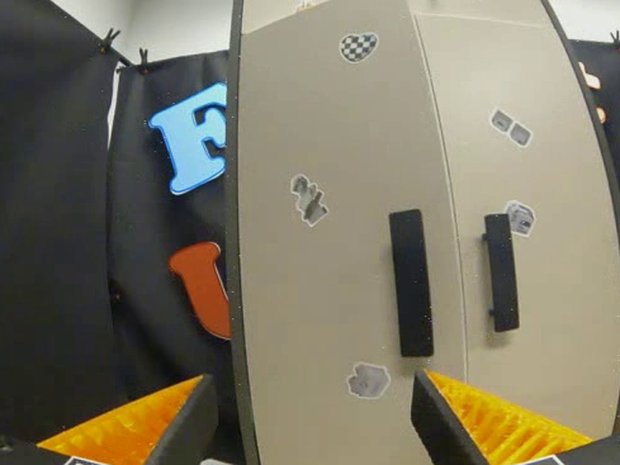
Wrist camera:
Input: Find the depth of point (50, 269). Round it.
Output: 76cm
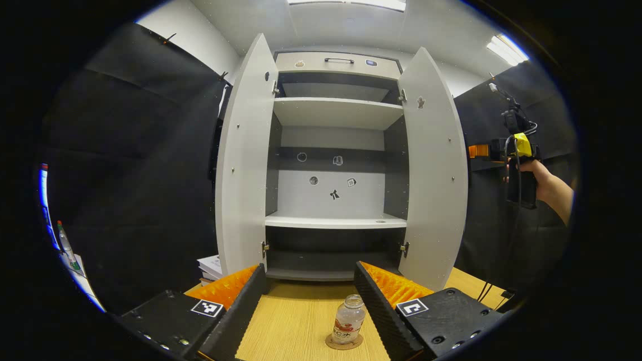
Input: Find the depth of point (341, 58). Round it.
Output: 53cm
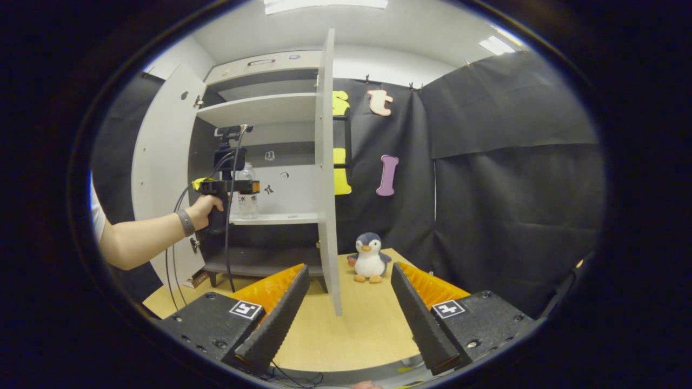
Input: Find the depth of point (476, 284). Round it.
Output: 75cm
